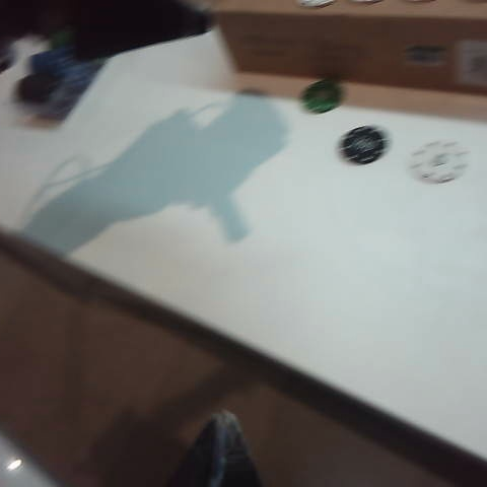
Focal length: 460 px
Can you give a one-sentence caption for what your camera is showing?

Round discs like poker chips lie on a white tabletop near a box, with a large shadow cast across the surface.

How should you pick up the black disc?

Grip it gently by its edges.

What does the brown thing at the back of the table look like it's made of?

It looks like it is made of cardboard.

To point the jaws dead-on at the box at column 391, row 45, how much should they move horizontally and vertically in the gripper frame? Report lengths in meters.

right: 0.100 m; up: 0.024 m

